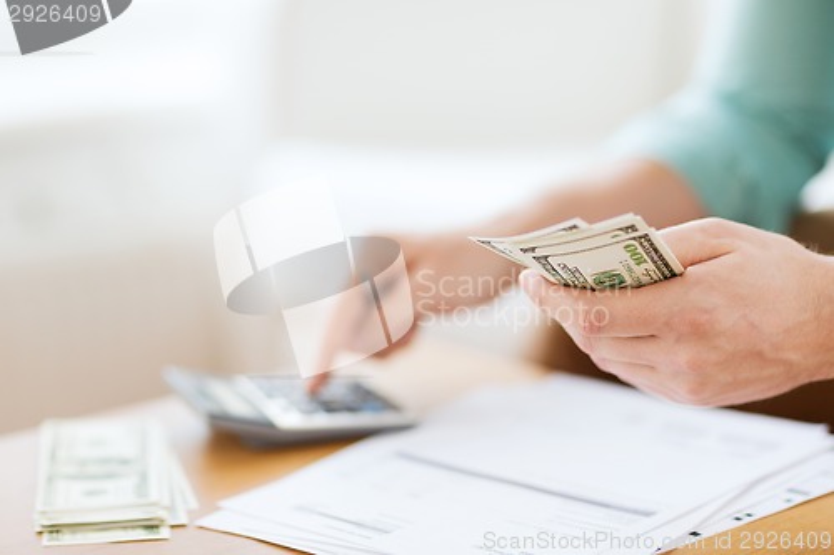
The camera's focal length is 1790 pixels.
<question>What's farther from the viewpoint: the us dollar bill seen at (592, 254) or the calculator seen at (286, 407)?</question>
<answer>Of the two, the us dollar bill seen at (592, 254) and the calculator seen at (286, 407), the farther is the calculator.</answer>
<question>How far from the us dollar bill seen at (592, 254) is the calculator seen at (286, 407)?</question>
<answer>distance from the calculator seen at (286, 407) to the us dollar bill seen at (592, 254) is roughly 34.9 centimeters</answer>
